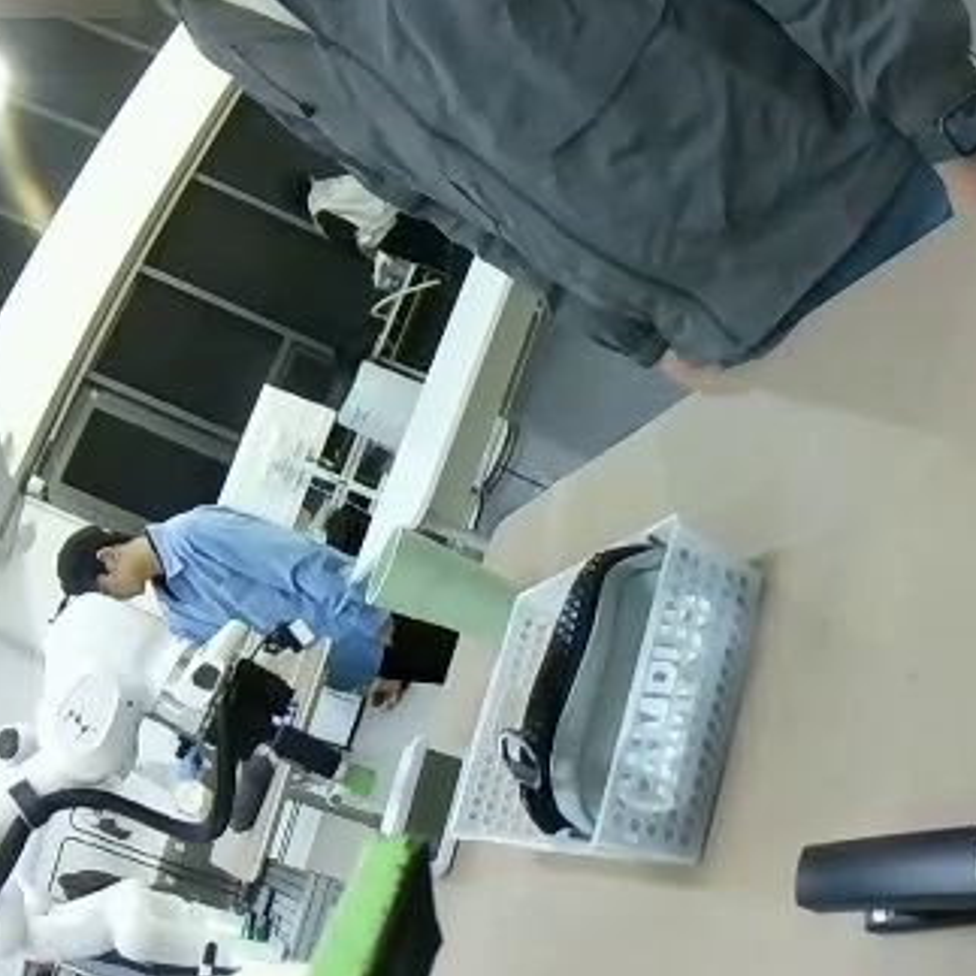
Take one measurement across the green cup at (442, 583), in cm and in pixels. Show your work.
Real size ≈ 7.7 cm
Endpoints: (430, 621), (454, 550)
Size in pixels = √((454 − 430)² + (621 − 550)²) = 75 px
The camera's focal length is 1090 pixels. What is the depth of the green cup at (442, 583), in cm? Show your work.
Distance = focal length × real size ÷ size in pixels = 1090 × 7.7 ÷ 75 = 111.9 cm
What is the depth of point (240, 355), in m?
5.532
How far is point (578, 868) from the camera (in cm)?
77.7
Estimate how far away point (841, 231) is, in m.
0.760
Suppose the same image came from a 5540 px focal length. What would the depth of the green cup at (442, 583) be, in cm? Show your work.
Distance = focal length × real size ÷ size in pixels = 5540 × 7.7 ÷ 75 = 568.8 cm
